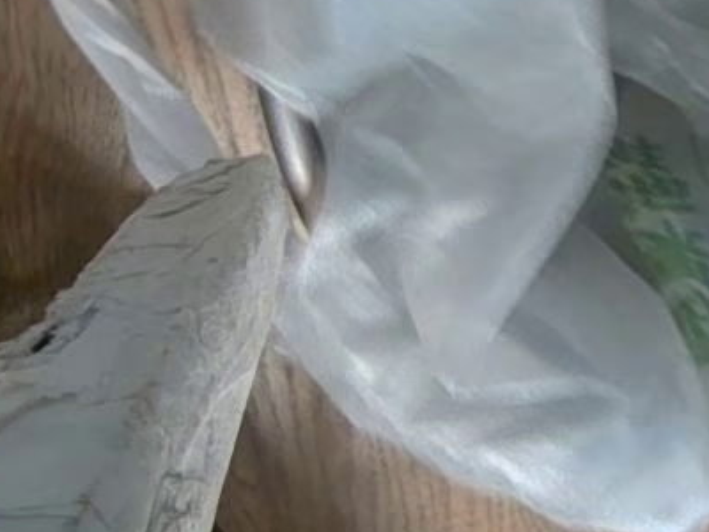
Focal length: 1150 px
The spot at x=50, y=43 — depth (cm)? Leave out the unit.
46.1

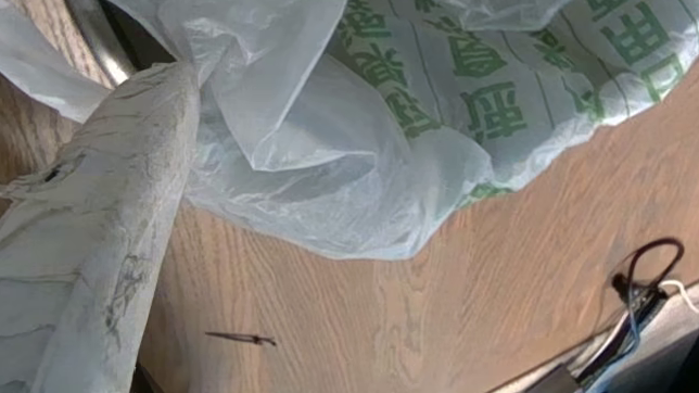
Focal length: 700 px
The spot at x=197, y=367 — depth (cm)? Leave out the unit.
75.6

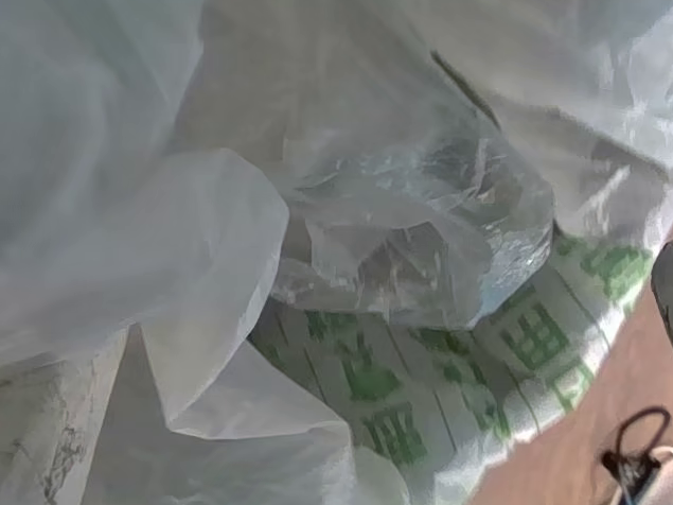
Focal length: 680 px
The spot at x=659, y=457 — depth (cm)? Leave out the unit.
117.5

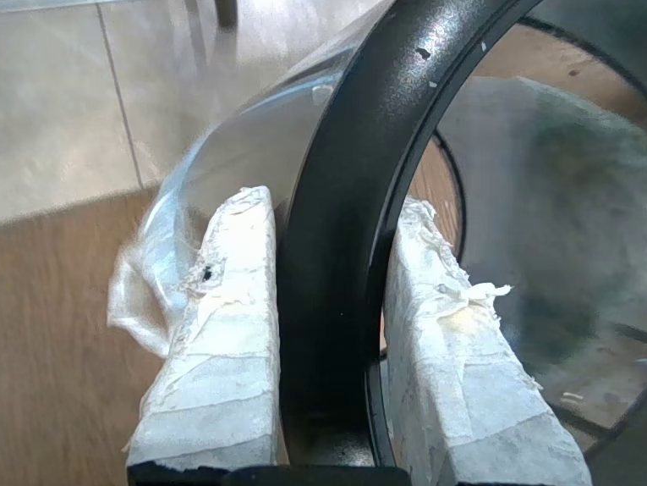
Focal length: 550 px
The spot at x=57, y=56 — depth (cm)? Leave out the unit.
78.0

